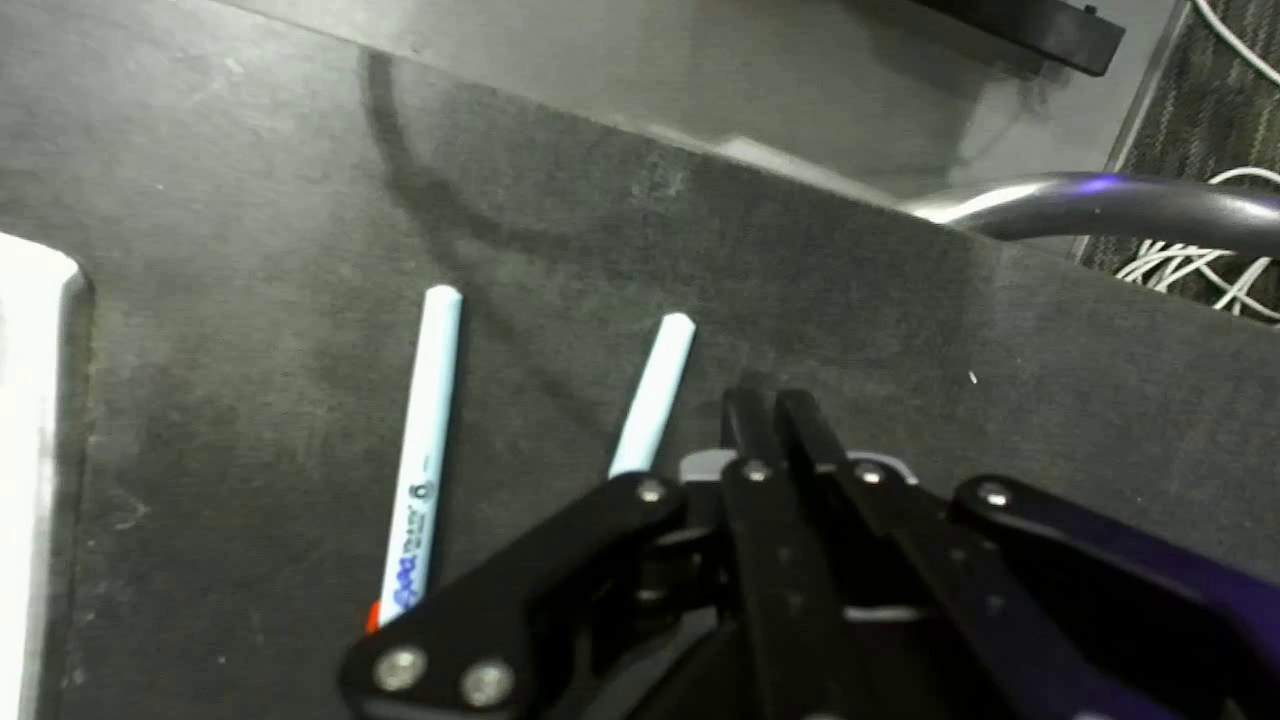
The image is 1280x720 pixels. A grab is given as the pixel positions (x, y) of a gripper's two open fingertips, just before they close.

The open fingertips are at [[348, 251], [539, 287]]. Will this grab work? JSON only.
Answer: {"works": false, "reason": "slips"}

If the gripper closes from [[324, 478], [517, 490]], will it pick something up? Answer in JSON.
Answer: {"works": true}

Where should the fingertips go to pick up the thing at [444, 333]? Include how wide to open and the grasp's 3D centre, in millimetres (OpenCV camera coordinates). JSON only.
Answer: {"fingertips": [[359, 440], [491, 462]], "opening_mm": 32, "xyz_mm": [-53, 23, 182]}

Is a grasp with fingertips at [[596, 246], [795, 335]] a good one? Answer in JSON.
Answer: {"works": false, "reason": "slips"}

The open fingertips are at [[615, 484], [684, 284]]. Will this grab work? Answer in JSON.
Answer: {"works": true}

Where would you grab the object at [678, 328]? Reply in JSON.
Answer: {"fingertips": [[593, 371], [714, 407]]}

